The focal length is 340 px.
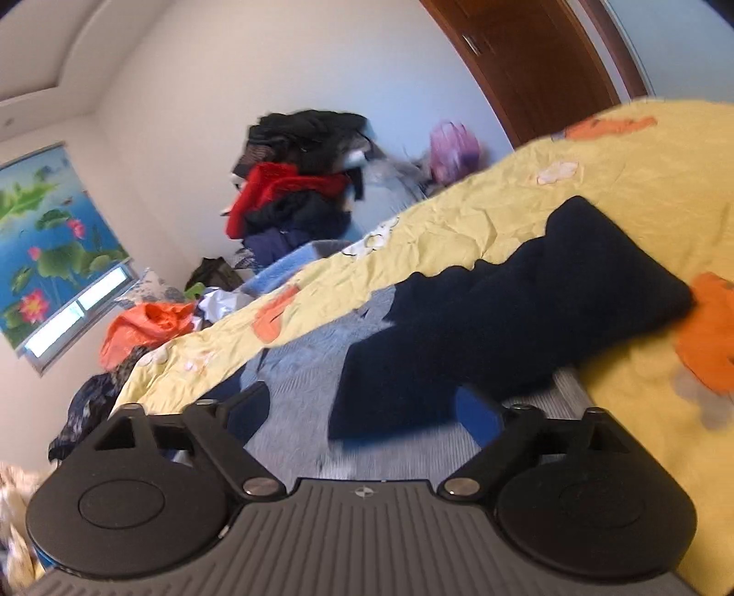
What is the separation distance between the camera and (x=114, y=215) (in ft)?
7.200

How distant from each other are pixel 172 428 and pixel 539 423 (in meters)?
0.097

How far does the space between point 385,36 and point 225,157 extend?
1.414 m

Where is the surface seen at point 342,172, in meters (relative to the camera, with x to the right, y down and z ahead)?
(-0.103, -0.721, 1.736)

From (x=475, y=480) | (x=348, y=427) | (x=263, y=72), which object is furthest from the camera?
(x=263, y=72)

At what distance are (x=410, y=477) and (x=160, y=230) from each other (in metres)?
3.098

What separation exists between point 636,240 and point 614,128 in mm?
300

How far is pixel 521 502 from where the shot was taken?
0.158 feet

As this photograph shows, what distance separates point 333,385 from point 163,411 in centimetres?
36.2

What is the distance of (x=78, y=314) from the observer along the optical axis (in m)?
1.728

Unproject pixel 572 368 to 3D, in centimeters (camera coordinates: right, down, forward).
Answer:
(10.3, 3.0, 14.2)

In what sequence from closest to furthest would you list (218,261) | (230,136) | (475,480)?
(475,480) → (230,136) → (218,261)

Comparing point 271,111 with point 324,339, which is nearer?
point 324,339

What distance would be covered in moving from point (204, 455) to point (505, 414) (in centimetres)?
8.0

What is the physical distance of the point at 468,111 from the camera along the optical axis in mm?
1803

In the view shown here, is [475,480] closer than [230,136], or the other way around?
[475,480]

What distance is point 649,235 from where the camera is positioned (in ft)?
0.563

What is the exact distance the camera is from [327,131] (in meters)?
1.805

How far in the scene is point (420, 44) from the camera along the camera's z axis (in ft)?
5.340

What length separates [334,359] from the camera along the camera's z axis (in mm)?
307

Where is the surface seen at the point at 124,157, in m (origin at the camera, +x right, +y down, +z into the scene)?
(-2.111, -1.329, 2.277)

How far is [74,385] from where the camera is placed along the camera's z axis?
1.515 metres

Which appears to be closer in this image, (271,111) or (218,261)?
(271,111)
